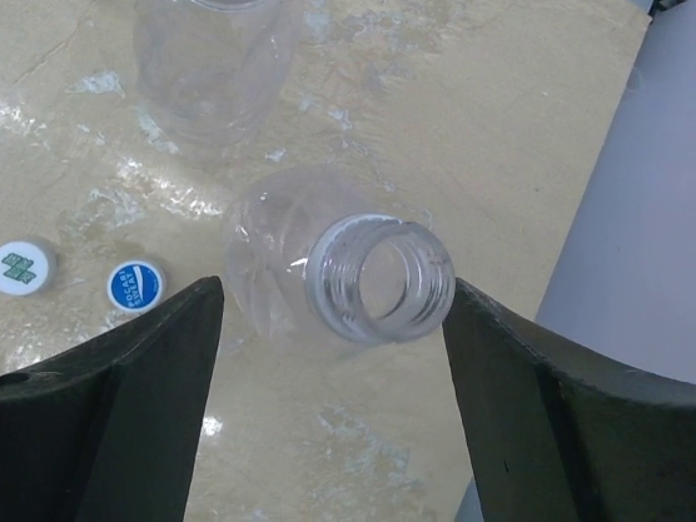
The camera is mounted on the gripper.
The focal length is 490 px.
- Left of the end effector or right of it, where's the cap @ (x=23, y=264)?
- Left.
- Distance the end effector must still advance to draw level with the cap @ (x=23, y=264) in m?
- 0.069 metres.
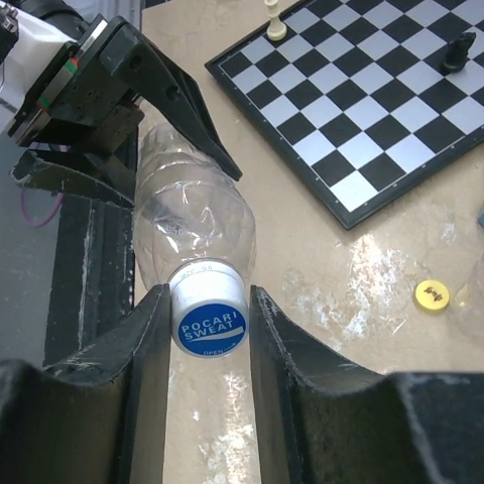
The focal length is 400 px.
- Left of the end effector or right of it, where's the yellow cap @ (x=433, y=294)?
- Right.
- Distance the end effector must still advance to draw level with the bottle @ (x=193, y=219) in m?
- 0.035 metres.
